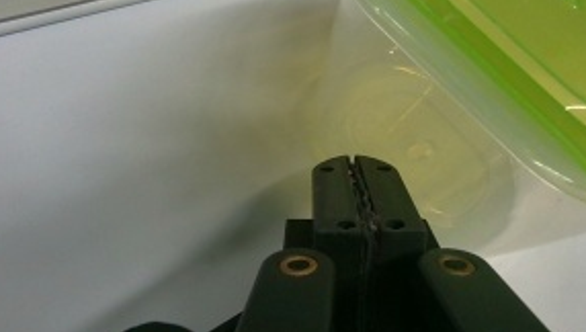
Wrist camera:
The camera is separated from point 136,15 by 14.0 centimetres.
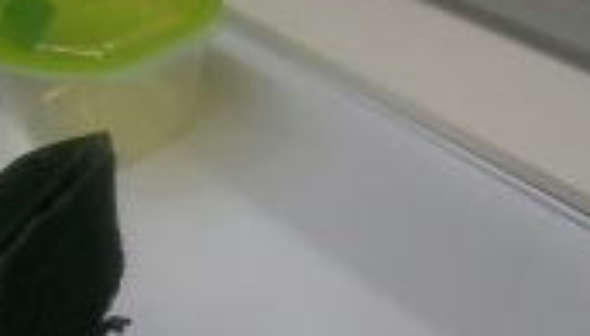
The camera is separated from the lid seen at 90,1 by 33.2 centimetres.
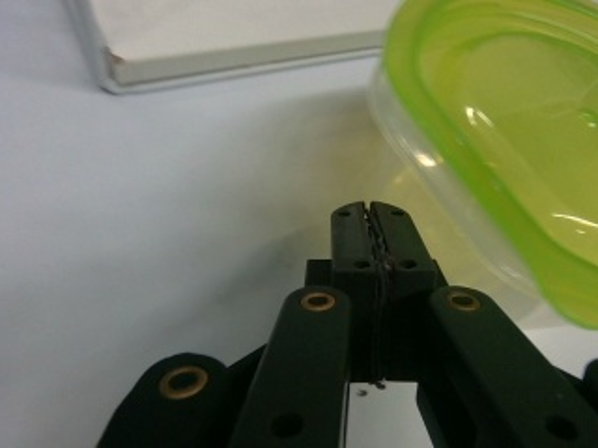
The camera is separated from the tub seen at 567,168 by 17.0 centimetres.
